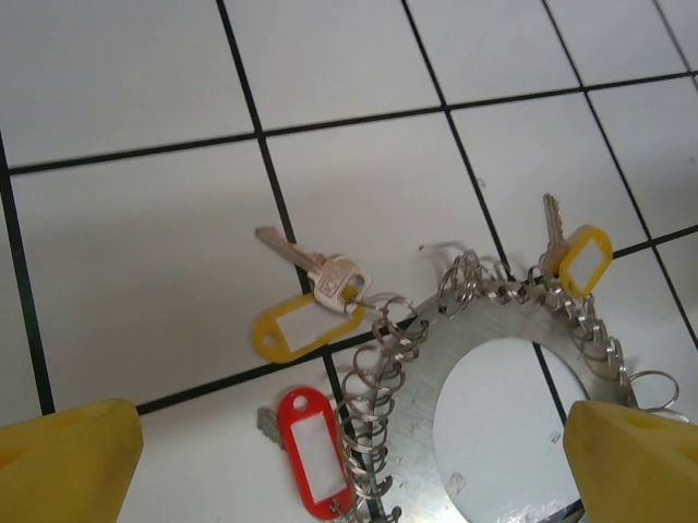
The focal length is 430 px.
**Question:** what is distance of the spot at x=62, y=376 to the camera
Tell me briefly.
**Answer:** Depth: 15.1 cm.

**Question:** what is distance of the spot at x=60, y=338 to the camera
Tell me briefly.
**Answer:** Depth: 15.4 cm.

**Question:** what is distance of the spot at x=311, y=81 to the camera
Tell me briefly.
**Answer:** Depth: 20.8 cm.

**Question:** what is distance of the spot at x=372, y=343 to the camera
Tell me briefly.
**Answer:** Depth: 18.4 cm.

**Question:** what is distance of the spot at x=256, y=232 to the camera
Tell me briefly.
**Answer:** Depth: 18.3 cm.

